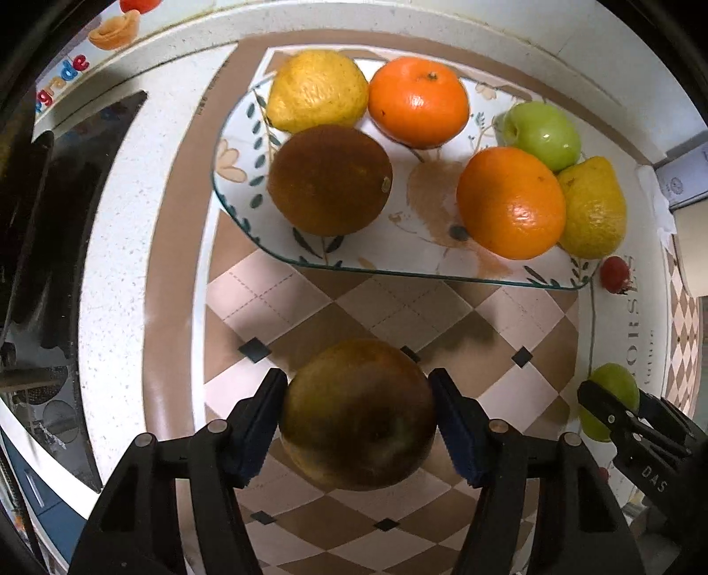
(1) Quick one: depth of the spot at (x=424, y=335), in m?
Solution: 0.148 meters
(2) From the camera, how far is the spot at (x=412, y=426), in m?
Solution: 0.082 meters
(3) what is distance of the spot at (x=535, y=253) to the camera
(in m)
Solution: 0.116 meters
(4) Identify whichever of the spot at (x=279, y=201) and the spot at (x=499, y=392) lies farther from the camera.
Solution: the spot at (x=499, y=392)
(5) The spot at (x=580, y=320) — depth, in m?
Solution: 0.157 meters
